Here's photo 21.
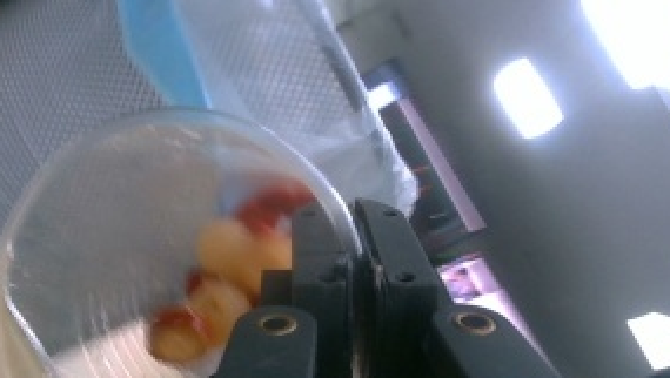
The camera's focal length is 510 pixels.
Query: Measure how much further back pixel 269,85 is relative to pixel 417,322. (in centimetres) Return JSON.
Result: {"result_cm": 12.5}
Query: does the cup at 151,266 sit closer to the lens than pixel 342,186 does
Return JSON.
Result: {"result": true}
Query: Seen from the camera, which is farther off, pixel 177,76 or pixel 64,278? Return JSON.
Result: {"result": "pixel 177,76"}
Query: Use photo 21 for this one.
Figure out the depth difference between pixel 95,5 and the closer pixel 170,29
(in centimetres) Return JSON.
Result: {"result_cm": 4.5}
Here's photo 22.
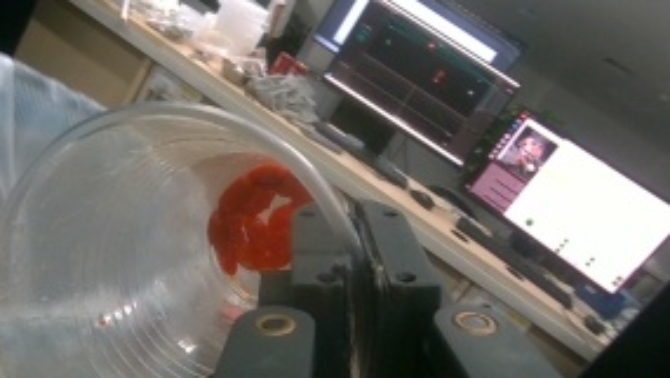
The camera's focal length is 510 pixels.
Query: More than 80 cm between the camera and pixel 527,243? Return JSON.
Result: {"result": true}
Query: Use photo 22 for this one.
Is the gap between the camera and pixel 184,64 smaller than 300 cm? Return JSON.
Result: {"result": true}
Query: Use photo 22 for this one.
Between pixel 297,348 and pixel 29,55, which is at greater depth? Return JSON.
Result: {"result": "pixel 29,55"}
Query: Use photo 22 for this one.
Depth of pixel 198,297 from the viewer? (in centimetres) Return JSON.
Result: {"result_cm": 17.4}
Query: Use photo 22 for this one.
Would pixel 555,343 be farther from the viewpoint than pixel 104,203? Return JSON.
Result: {"result": true}
